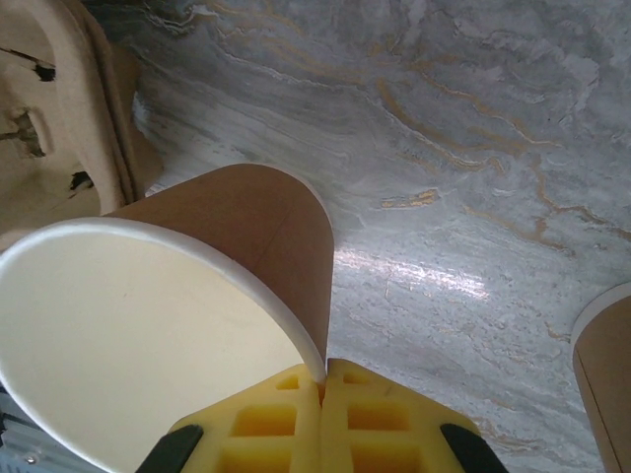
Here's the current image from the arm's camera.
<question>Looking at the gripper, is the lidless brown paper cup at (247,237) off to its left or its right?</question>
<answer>Hmm, left.</answer>
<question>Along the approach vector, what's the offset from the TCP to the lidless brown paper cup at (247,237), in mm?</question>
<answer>It's 6 mm.</answer>
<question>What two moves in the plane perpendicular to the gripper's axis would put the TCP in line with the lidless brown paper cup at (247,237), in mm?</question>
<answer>Move the gripper 16 mm to the left and 36 mm up.</answer>
